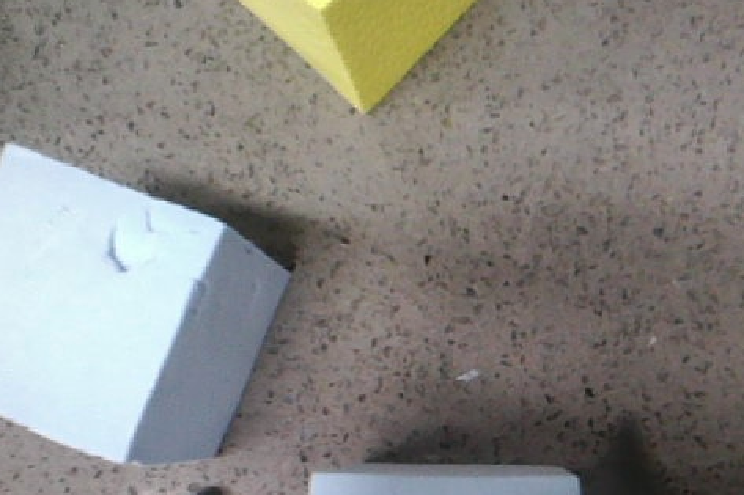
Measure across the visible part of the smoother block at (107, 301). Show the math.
Actual size ≈ 6.0 cm
Endpoints: (50, 438), (151, 199)
Size in pixels = √((151 - 50)² + (438 - 199)²) = 259 px
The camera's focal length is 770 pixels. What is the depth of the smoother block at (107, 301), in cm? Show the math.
Depth = focal length × actual size / size in pixels = 770 × 6.0 / 259 = 17.8 cm
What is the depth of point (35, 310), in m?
0.18
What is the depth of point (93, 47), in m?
0.26
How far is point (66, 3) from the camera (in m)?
0.26
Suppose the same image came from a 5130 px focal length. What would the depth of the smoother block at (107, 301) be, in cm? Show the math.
Depth = focal length × actual size / size in pixels = 5130 × 6.0 / 259 = 118.8 cm
